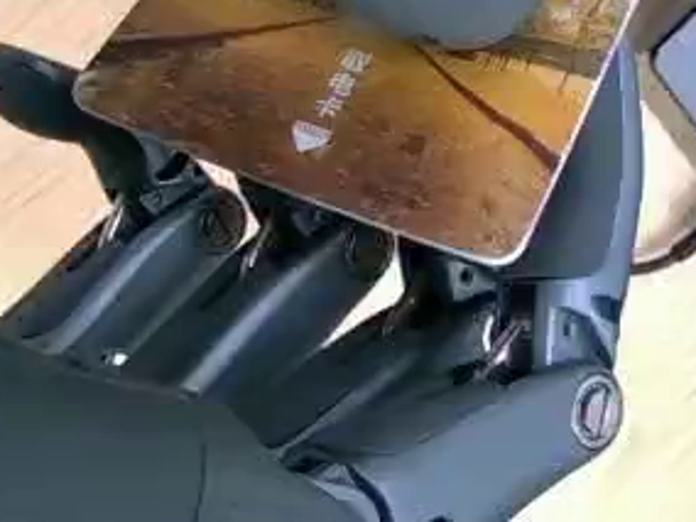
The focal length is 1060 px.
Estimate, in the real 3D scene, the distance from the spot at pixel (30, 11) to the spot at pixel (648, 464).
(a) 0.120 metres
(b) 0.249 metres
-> b
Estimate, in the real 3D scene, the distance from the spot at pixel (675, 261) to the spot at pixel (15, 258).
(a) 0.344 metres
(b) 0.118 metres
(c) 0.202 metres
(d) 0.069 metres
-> c
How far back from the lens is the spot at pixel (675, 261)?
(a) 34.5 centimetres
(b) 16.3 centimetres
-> a
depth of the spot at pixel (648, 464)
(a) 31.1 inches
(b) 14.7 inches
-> b
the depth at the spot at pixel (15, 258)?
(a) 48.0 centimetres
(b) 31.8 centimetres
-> b
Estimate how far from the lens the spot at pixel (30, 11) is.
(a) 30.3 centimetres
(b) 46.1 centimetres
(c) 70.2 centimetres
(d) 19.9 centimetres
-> a
